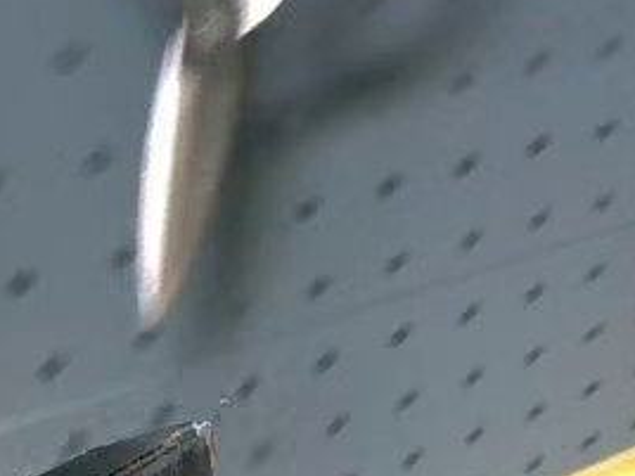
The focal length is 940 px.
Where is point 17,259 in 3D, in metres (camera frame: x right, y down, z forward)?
(-0.073, 0.006, 0.244)

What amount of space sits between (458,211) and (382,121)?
0.129 ft

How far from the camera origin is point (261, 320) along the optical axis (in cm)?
27.1

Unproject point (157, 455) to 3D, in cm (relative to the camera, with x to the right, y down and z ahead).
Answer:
(-1.5, 2.1, 9.1)

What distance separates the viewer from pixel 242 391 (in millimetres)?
279

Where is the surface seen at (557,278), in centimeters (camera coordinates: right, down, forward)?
(7.9, 1.3, 30.3)

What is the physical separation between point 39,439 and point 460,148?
0.144 metres

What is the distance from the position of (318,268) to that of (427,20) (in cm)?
7.4

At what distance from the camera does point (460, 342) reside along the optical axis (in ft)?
0.982

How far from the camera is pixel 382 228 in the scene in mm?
272

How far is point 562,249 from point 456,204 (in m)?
0.046

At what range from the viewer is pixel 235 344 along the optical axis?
272 mm

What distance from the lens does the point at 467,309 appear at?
0.295m

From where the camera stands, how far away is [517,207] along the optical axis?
0.285 meters

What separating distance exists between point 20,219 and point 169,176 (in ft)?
0.140

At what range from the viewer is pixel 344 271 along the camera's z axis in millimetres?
273

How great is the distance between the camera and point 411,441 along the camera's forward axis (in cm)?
30.9

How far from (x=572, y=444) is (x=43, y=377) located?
0.189 meters
